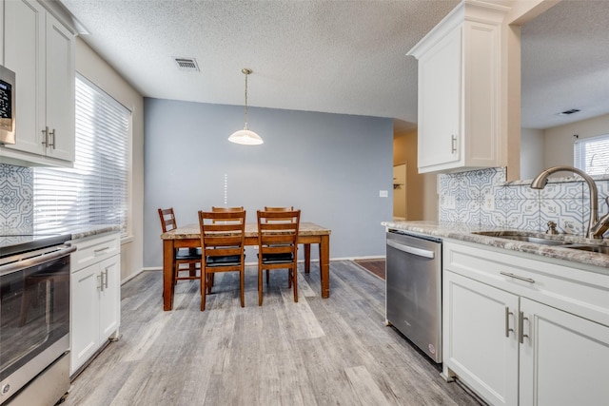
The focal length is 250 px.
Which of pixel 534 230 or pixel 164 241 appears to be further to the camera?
pixel 164 241

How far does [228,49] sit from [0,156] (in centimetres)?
192

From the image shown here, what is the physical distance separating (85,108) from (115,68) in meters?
0.72

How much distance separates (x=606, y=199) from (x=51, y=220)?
3.67m

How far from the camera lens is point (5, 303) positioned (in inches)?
39.6

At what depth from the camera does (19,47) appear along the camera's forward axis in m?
1.40

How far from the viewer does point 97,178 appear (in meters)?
2.74

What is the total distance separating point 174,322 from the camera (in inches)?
86.1

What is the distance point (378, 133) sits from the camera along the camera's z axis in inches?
179

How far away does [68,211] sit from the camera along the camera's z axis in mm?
2316

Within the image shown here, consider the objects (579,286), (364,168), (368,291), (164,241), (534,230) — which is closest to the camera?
(579,286)

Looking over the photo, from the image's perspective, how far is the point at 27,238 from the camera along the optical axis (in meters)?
1.22

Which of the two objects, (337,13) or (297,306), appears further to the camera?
(297,306)

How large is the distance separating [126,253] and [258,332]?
2305 mm

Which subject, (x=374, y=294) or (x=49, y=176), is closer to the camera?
(x=49, y=176)

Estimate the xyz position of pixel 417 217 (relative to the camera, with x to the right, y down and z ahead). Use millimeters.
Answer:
(2610, 330, 5840)

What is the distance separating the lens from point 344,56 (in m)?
2.63

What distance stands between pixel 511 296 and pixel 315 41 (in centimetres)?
244

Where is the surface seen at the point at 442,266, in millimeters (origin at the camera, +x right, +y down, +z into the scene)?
(831, 385, 1525)

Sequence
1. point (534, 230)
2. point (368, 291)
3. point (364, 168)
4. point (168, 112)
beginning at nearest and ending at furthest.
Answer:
point (534, 230), point (368, 291), point (168, 112), point (364, 168)

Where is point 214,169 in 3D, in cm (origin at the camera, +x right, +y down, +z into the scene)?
(-140, -52, 394)

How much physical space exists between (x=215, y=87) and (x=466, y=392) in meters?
3.84

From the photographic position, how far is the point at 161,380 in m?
1.49
